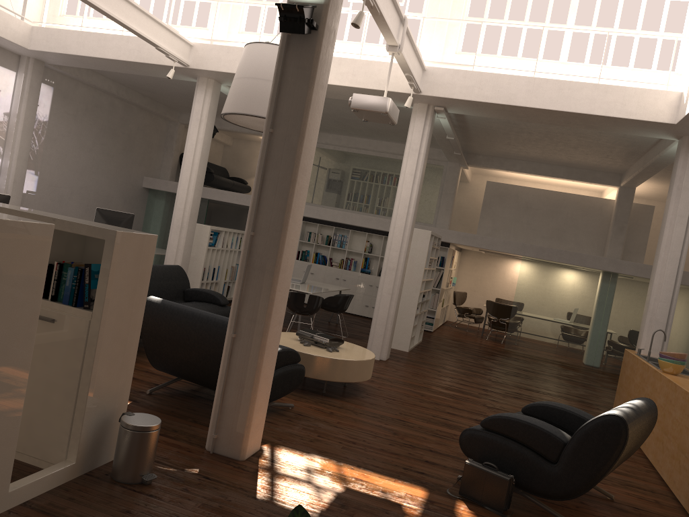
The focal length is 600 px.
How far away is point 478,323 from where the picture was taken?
63.8ft

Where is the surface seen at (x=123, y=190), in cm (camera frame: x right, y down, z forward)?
(-687, -212, 1855)

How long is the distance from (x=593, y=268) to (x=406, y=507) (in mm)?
12255

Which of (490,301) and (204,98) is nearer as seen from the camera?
(204,98)

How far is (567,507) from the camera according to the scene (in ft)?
19.1

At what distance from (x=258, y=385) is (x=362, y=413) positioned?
8.57 feet

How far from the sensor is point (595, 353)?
16.0 metres

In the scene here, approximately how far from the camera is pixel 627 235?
1679 centimetres

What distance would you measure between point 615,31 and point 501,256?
36.0 ft

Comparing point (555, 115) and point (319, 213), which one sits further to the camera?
point (319, 213)

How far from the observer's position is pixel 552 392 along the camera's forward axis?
11566 millimetres

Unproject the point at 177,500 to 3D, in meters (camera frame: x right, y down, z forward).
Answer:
(-1.26, 1.82, 4.50)

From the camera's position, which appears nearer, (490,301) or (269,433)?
(269,433)

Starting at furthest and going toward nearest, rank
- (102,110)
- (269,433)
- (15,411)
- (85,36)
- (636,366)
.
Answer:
(102,110)
(85,36)
(636,366)
(269,433)
(15,411)

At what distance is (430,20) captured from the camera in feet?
38.7

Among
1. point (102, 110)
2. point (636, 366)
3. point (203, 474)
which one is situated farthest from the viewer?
point (102, 110)

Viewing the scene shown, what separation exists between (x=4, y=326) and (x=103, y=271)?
0.95 meters

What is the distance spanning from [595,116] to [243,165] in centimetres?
1597

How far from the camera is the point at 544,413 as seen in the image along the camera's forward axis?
6.58m

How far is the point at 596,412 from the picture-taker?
10.5 meters

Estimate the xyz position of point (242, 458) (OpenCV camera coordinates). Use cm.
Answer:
(-93, 183, 546)

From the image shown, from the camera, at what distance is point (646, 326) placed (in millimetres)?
10336

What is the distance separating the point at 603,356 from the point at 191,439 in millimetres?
13216
